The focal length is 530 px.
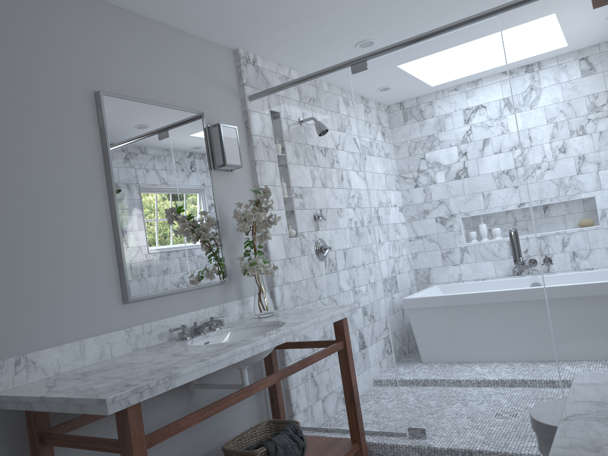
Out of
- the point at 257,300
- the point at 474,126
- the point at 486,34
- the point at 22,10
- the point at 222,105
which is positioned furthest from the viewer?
the point at 474,126

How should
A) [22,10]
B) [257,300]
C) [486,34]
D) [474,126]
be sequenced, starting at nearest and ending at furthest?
[22,10] < [257,300] < [486,34] < [474,126]

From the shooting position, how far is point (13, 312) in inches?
77.3

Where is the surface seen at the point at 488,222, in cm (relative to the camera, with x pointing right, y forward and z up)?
(232, 660, 7)

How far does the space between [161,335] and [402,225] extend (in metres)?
5.02

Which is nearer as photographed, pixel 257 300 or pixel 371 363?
pixel 257 300

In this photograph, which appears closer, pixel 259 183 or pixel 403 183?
pixel 259 183

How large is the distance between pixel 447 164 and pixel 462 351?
2.66 meters

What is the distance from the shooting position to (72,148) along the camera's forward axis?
2276 mm

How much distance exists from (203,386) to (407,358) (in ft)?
13.3

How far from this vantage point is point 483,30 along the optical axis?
6.59 metres

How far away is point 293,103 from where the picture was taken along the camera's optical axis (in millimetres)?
7336

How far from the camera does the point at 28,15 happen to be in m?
2.20

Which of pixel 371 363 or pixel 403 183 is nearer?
pixel 371 363

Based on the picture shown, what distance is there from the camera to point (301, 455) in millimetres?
2475

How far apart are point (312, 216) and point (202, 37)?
3547mm

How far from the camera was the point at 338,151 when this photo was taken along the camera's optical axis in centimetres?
708

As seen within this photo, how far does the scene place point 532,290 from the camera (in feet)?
17.5

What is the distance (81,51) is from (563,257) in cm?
549

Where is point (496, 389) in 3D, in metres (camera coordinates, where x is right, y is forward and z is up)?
(1.79, 4.91, -1.50)

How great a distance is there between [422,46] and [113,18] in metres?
5.12

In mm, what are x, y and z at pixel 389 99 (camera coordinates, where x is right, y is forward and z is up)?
(1270, 7850, 1916)

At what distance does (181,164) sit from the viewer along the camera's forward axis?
279cm
